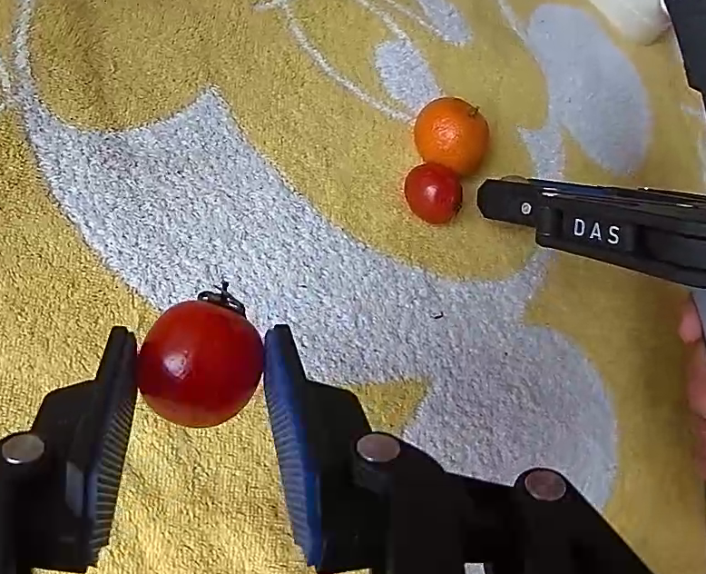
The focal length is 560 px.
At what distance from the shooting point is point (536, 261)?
11.97 inches

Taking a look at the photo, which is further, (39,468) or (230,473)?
(230,473)

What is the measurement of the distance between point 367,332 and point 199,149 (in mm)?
111

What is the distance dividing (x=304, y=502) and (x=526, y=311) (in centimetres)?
23.6

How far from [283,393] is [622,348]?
284mm

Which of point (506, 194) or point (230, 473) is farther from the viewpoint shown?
point (506, 194)

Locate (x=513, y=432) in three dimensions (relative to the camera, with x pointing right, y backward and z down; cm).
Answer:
(8.3, -26.8, 7.3)

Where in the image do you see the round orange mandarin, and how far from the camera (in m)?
[453, 134], 0.266 m

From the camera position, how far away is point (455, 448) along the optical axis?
253 mm

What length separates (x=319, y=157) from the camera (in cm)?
26.2

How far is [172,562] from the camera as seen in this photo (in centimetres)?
18.5

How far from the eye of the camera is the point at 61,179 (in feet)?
0.674

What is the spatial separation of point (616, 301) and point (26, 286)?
0.324m

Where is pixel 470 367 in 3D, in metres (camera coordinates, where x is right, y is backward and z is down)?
(0.058, -0.267, 0.039)

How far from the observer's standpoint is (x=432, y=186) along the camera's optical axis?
0.261 m

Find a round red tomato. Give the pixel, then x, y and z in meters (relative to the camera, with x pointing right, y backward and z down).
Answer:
[198, 361], at (-0.032, -0.115, 0.016)

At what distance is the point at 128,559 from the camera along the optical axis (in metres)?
0.178

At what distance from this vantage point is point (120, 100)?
0.227 m

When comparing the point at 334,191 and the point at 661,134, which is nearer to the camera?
the point at 334,191
